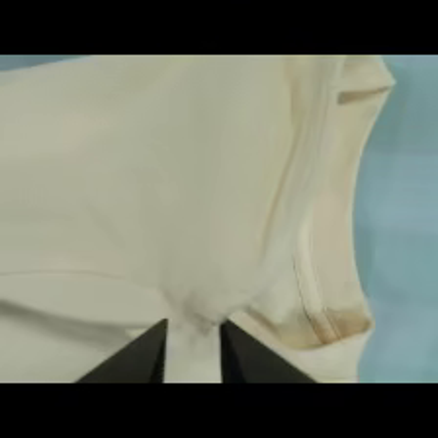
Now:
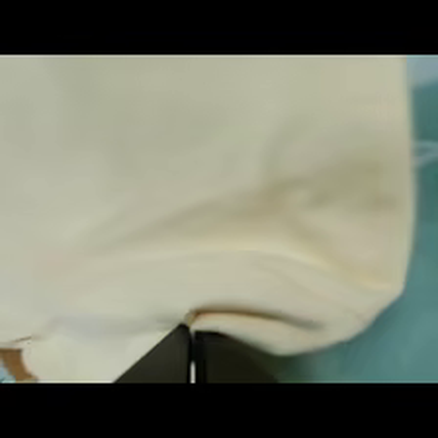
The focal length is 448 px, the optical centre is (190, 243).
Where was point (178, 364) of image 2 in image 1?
on the gripper
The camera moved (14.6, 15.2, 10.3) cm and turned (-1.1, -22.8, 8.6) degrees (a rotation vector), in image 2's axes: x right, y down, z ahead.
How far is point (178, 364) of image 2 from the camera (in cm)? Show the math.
In image 1: it moves with the camera, so can't triangulate
Depth ≈ 14.5 cm
